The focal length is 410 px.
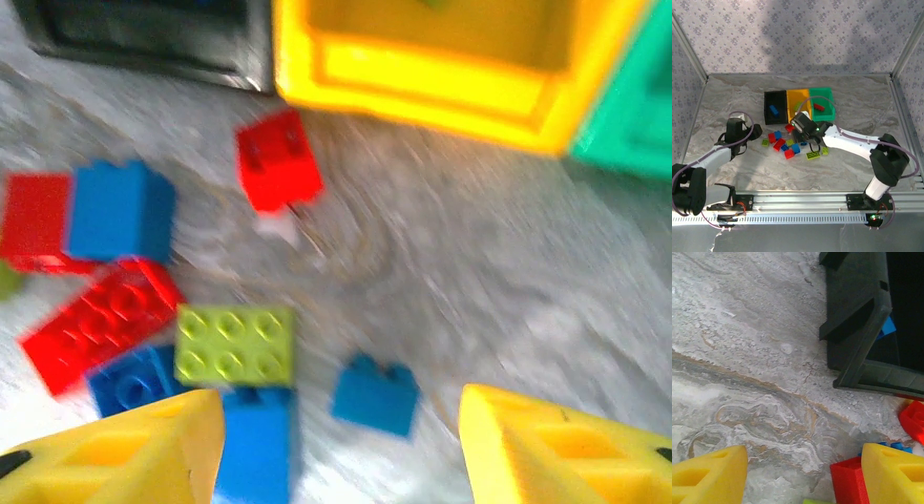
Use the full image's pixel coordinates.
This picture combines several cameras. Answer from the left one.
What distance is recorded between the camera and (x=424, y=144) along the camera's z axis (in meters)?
0.20

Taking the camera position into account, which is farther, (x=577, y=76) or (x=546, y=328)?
(x=546, y=328)

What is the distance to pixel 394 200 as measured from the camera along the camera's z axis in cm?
19.5

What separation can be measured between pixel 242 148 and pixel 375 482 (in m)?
0.16

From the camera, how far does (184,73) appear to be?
0.595 feet

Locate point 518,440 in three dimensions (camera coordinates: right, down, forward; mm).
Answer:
(29, 31, 66)

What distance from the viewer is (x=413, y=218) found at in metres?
0.19

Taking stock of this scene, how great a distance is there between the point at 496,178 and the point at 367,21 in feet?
0.34

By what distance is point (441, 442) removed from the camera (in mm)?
178

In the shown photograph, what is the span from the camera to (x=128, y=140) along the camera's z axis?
0.21 meters

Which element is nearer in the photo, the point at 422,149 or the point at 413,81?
the point at 413,81

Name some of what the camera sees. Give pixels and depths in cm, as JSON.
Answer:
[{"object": "yellow-green brick", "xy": [233, 343], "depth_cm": 17.0}, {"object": "small blue brick", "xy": [373, 393], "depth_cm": 15.3}]

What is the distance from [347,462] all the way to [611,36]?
0.19 metres

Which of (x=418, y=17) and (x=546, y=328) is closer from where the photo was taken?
(x=546, y=328)

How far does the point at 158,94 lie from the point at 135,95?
0.01 m

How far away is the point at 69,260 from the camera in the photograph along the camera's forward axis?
178 millimetres

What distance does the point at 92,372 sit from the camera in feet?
0.57

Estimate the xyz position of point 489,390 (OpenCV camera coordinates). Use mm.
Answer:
(32, 29, 87)
